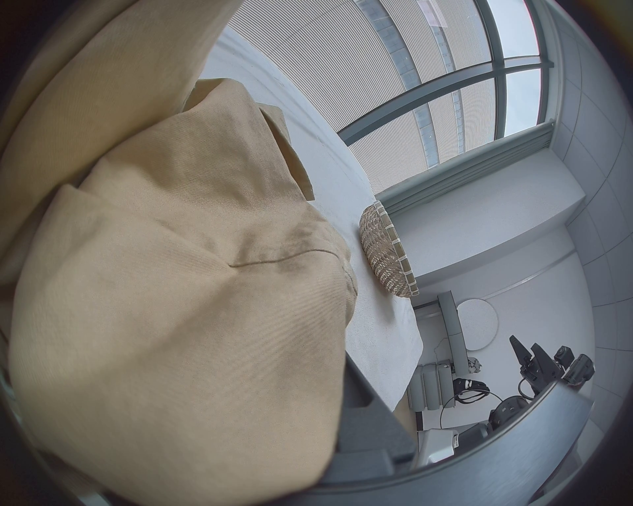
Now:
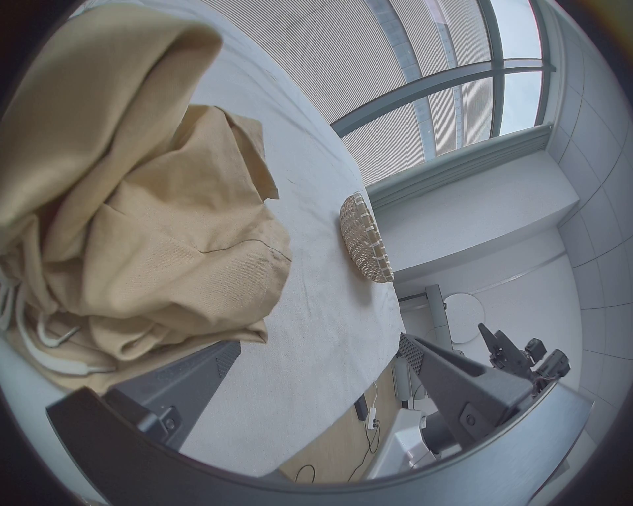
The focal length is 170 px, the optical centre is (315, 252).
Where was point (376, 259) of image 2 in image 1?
[403, 274]
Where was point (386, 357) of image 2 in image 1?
[408, 374]
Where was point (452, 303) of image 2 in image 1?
[464, 309]
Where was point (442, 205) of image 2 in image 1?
[452, 210]
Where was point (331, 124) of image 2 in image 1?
[338, 132]
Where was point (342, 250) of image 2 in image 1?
[366, 264]
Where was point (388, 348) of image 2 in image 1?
[410, 363]
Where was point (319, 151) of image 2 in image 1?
[332, 159]
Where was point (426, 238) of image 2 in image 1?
[437, 245]
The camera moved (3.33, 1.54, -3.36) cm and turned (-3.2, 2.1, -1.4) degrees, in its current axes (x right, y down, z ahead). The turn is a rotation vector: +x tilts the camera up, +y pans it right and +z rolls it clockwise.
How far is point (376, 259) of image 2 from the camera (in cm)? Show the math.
Match in image 1: (403, 274)
Lens distortion: too large to triangulate
Depth by eye ≈ 37.4 cm
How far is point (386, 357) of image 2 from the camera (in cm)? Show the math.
Match in image 1: (408, 374)
Lens distortion: too large to triangulate
Depth by eye ≈ 49.1 cm
